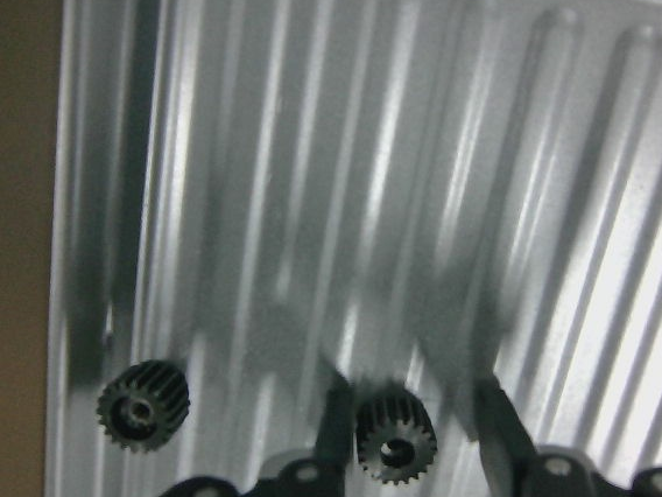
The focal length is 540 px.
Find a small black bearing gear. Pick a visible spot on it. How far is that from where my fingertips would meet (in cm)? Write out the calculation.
Where the fingertips would meet: pixel (415, 422), depth ≈ 16.0 cm
Small black bearing gear: pixel (143, 405), depth ≈ 14.4 cm
Ahead = object depth − fingertip depth = 14.4 − 16.0 = -1.6 cm
Right of the fingertips ≈ -7.3 cm
Down from the fingertips ≈ -1.0 cm
Distance = √(ahead² + right² + down²) = √((-1.6)² + (-7.3)² + (-1.0)²) = 7.5 cm
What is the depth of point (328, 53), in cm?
13.1
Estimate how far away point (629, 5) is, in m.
0.127
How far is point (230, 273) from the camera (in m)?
0.144
